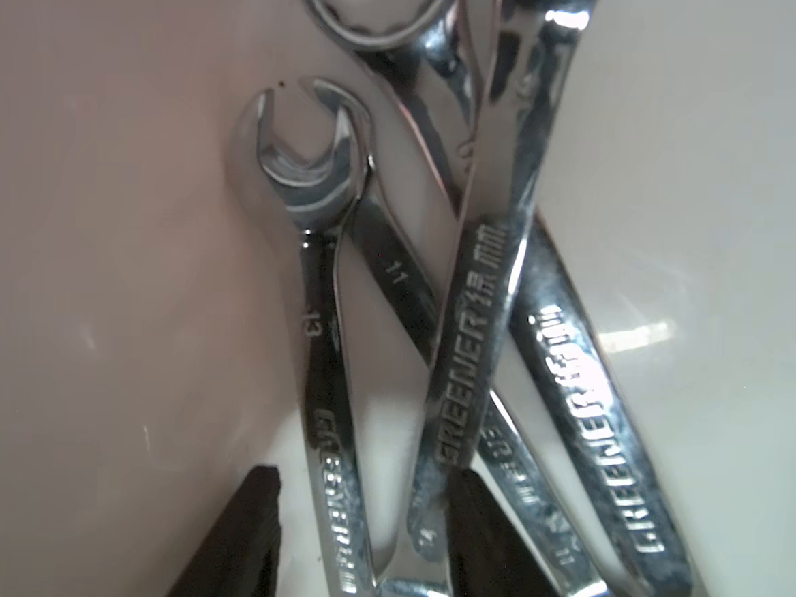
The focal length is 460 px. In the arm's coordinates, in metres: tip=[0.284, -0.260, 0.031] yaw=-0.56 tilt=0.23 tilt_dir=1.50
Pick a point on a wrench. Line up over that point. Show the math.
Wrench: pixel (320, 187)
Spot straight below the gripper: (367, 433)
Offset right in the picture ~ -0.010 m
Offset up in the picture ~ 0.057 m
Picture right, in the arm's axes = (cos(yaw), sin(yaw)) = (cos(-0.56), sin(-0.56)) = (0.847, -0.531)
Picture up, in the arm's axes = (-sin(yaw), cos(yaw)) = (0.531, 0.847)
Move = offset right * picture right + offset up * picture up = -0.010 * (0.847, -0.531) + 0.057 * (0.531, 0.847) = (0.022, 0.054) m
New position = tip + move = (0.284, -0.260) + (0.022, 0.054) = (0.306, -0.206) m
Length of the move = sqrt(0.022**2 + 0.054**2) = 0.058 m
Lined up to begin with (within 0.02 m)? 0.058 >= 0.02, so no
